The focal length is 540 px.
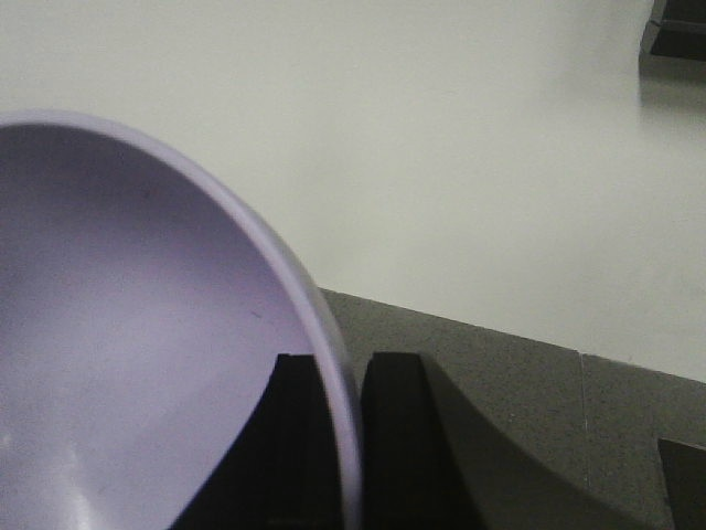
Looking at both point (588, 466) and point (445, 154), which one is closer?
point (588, 466)

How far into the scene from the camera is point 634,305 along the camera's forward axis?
0.559 meters

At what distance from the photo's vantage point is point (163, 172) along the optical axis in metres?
0.117

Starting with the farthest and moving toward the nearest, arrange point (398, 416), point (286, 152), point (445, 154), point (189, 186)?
point (286, 152) → point (445, 154) → point (189, 186) → point (398, 416)

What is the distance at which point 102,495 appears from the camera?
0.152 m

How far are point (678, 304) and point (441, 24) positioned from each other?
0.358 m

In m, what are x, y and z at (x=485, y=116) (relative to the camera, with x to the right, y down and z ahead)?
(0.128, -0.127, 0.532)

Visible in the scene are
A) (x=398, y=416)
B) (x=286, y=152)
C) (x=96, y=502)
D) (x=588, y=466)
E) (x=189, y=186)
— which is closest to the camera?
(x=398, y=416)

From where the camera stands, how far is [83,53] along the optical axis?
64.9 centimetres

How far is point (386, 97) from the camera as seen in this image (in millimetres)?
555

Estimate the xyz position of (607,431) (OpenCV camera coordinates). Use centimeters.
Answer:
(22.8, 16.7, 49.8)

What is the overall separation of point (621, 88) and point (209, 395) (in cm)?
47.1

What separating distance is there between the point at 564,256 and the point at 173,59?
474 millimetres

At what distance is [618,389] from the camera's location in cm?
54.9

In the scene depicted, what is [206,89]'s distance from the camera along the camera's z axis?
616 mm

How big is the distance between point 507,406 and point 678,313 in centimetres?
20.0

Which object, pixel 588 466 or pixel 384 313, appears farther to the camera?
pixel 384 313

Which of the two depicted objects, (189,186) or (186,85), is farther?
(186,85)

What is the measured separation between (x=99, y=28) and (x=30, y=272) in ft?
1.912

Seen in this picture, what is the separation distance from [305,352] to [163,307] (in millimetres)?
44

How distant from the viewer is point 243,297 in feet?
0.460

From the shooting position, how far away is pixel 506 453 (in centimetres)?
7.8

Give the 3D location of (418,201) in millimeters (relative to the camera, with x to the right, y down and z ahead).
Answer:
(69, -49, 588)
